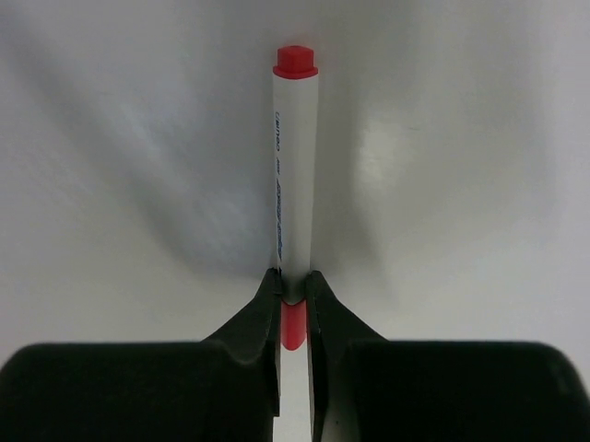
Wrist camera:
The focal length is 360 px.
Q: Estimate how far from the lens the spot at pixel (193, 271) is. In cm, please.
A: 14.8
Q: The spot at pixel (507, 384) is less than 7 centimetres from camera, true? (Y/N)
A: Y
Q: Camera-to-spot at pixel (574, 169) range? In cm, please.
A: 12.3
